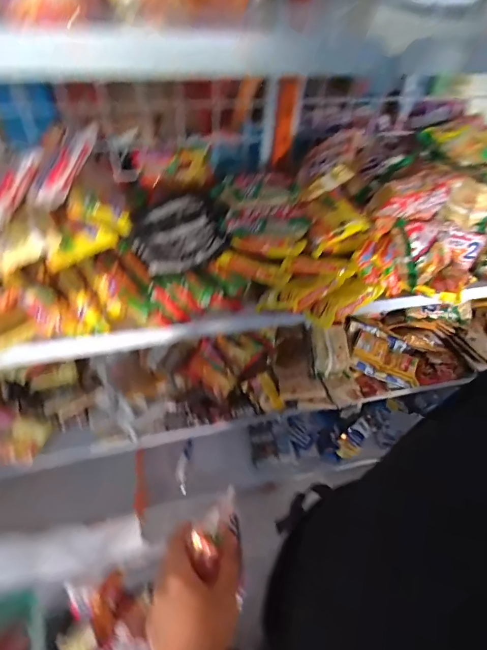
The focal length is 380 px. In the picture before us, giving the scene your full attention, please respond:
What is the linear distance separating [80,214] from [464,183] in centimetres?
66.5

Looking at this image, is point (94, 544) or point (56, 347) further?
point (94, 544)

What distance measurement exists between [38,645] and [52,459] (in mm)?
325

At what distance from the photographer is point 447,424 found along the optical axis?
0.340 meters

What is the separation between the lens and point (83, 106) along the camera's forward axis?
2.025 ft

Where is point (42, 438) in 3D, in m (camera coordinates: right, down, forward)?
(-0.446, 0.253, 0.835)

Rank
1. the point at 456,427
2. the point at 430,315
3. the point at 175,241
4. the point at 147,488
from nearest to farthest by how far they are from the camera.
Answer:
the point at 456,427, the point at 175,241, the point at 430,315, the point at 147,488

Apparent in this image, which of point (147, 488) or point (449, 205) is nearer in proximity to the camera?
point (449, 205)

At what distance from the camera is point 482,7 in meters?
0.653

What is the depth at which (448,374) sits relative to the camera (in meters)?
1.045

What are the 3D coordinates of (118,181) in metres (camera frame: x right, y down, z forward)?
(-0.246, -0.283, 0.738)

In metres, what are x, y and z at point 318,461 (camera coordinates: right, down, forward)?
(0.257, 0.464, 1.276)

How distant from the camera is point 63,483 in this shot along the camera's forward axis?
110.1cm

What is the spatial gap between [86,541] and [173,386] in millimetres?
541

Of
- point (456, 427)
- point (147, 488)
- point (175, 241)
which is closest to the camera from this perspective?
point (456, 427)

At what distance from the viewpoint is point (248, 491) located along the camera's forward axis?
1264 mm

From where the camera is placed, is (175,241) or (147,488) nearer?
(175,241)

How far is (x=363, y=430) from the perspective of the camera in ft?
4.358

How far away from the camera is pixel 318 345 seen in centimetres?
93.7

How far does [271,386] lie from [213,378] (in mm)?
145

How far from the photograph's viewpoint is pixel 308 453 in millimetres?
1281

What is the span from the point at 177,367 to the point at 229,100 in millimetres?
587

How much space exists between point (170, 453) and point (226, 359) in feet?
1.711
